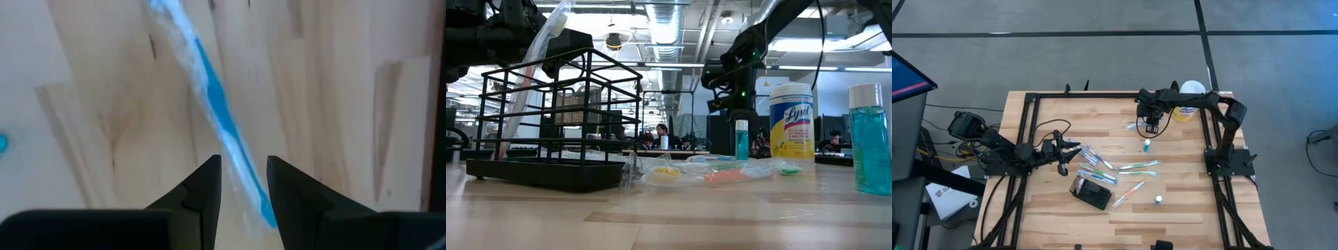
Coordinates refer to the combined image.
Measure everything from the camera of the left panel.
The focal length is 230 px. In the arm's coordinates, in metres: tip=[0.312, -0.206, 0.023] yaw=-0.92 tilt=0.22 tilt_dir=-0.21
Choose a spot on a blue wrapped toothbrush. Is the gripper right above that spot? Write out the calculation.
Blue wrapped toothbrush: pixel (216, 110)
Going straight down, the gripper lands at: (231, 143)
Error right in the picture ≈ -0.009 m
Error up in the picture ≈ 0.021 m
Picture right, in the arm's axes = (cos(yaw), sin(yaw)) = (cos(-0.92), sin(-0.92)) = (0.606, -0.796)
Picture up, in the arm's axes = (-sin(yaw), cos(yaw)) = (0.796, 0.606)
Move = error right · picture right + error up · picture up = -0.009 · (0.606, -0.796) + 0.021 · (0.796, 0.606) = (0.011, 0.020) m
Goal = tip + move = (0.312, -0.206) + (0.011, 0.020) = (0.323, -0.186) m
Distance to move = √(0.011² + 0.020²) = 0.023 m
Lined up (within 0.02 m)? 0.023 ≥ 0.02, so no
